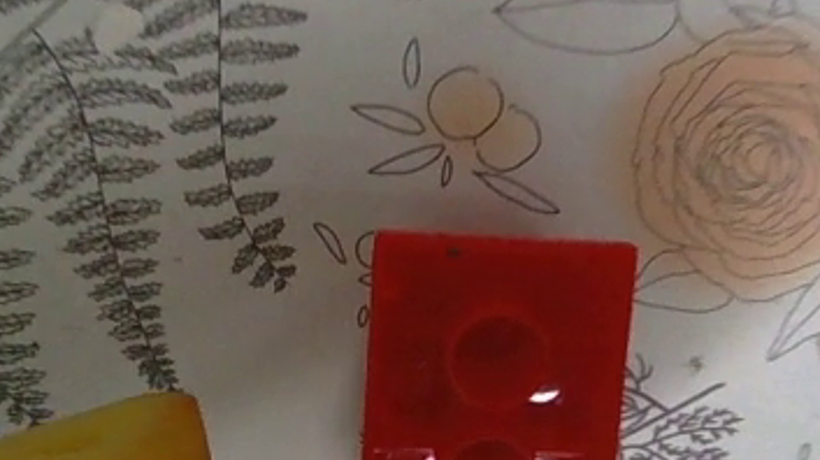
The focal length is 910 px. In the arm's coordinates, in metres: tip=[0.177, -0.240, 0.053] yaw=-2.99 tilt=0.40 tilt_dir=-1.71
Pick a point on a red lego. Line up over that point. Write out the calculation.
Red lego: at (495, 333)
Going straight down, the gripper lands at: (521, 374)
Offset right in the picture ≈ -0.002 m
Offset up in the picture ≈ 0.004 m
Picture right, in the arm's axes = (cos(yaw), sin(yaw)) = (cos(-2.99), sin(-2.99)) = (-0.989, -0.151)
Picture up, in the arm's axes = (-sin(yaw), cos(yaw)) = (0.151, -0.989)
Move = offset right · picture right + offset up · picture up = -0.002 · (-0.989, -0.151) + 0.004 · (0.151, -0.989) = (0.003, -0.004) m
Target = tip + move = (0.177, -0.240) + (0.003, -0.004) = (0.180, -0.244) m
Distance to move = √(0.003² + (-0.004)²) = 0.005 m
Lined up before moving (within 0.02 m)? 0.005 < 0.02, so yes
